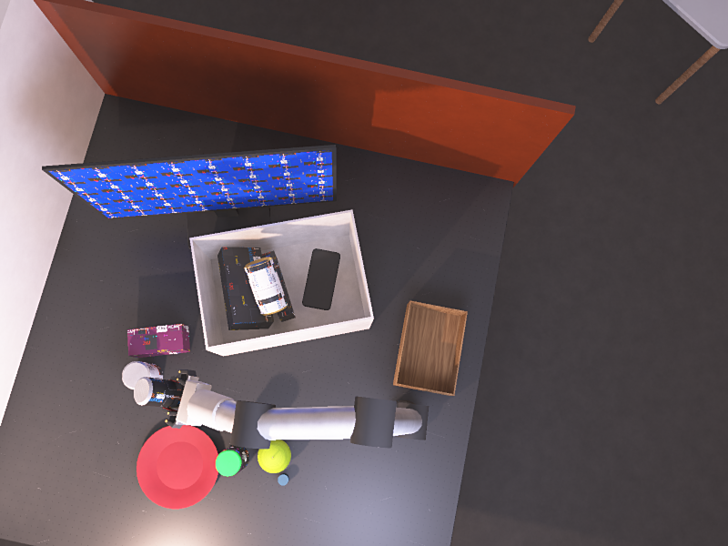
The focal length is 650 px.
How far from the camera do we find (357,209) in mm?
1737

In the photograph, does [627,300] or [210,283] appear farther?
[627,300]

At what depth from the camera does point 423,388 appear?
1651 millimetres

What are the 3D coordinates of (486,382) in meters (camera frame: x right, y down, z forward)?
(0.461, 0.413, 2.428)

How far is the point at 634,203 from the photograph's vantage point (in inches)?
101.83

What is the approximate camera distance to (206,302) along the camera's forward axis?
4.957ft

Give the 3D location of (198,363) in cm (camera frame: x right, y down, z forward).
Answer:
(-42.1, 23.1, 164.4)

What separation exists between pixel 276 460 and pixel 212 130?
88.9cm

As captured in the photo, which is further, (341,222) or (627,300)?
(627,300)

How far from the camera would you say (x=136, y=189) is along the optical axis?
4.633 ft

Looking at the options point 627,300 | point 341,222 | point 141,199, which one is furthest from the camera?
point 627,300

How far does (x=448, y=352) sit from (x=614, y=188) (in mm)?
1332

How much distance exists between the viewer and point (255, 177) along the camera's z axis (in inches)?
55.46

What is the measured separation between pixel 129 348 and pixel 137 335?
0.117 ft

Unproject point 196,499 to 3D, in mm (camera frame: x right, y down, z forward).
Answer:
(-406, 547, 1562)

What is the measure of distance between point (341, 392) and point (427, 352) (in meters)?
0.243

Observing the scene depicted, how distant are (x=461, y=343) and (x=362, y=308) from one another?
0.272m

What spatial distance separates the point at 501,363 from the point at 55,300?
155.5 cm

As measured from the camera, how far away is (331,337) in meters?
1.670

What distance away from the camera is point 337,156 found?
5.785ft

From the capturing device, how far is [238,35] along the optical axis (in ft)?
4.429

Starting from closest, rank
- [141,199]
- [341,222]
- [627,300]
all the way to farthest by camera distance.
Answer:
[141,199], [341,222], [627,300]
